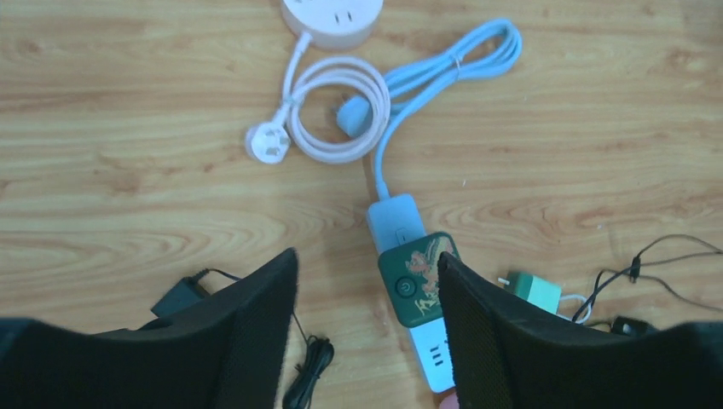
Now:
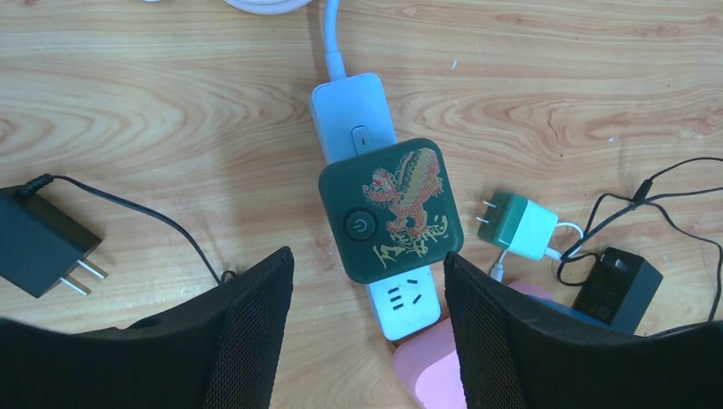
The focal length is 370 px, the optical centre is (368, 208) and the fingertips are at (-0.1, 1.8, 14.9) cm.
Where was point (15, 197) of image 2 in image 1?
[189, 282]
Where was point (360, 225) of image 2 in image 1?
[405, 286]
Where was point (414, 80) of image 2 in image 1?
[436, 196]
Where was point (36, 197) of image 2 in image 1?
[198, 284]
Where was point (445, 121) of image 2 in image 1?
[462, 222]
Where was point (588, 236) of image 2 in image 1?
[595, 305]
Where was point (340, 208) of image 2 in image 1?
[392, 276]
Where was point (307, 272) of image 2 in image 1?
[367, 338]
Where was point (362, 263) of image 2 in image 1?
[407, 312]
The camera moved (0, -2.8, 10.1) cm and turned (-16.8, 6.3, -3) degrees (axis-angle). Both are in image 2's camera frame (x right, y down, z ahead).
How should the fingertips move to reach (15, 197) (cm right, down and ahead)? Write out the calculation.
Match in image 1: (189, 282)
Lens distortion: small
Without the rotation = (189, 282) rotated by (16.8, -6.3, 3) degrees = (137, 162)
Shift in x = 137 - 15 = 122 px
Pixels from centre = 137 - 368 = -231 px
Depth = (focal length · move right - pixels from centre · move ahead) / shift = (370 · 0 - (-231) · 10.1) / 122 = (0 - (-2333.1)) / 122 = 2333.1 / 122 = 19.1 cm
Right of the camera ≈ -18.5 cm
Down from the camera ≈ -0.6 cm
Offset = (right, down, depth) - fingertips = (-18.5, -0.6, 19.1) - (-0.1, 1.8, 14.9) = (-18.4, -2.4, 4.2) cm
If I closed now, would that point be between the fingertips? no
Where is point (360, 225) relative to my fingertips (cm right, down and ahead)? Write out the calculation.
Match in image 1: (405, 286)
Lens distortion: small
Without the rotation = (405, 286) rotated by (16.8, -6.3, 3) degrees = (362, 177)
Shift in y = 177 - 225 = -48 px
Pixels from centre = 177 - 208 = -31 px
Depth = (focal length · move down - pixels from centre · move ahead) / shift = (370 · (-2.8) - (-31) · 10.1) / (-48) = (-1036 - (-313.1)) / (-48) = -722.9 / (-48) = 15.1 cm
Right of the camera = (x - centre x) · depth / focal length = (360 - 368) · 15.1 / 370 = -0.3 cm
Down from the camera = (y - centre y) · depth / focal length = (225 - 208) · 15.1 / 370 = 0.7 cm
Offset = (right, down, depth) - fingertips = (-0.3, 0.7, 15.1) - (-0.1, 1.8, 14.9) = (-0.2, -1.1, 0.2) cm
If I closed now, would that point be between the fingertips? maybe
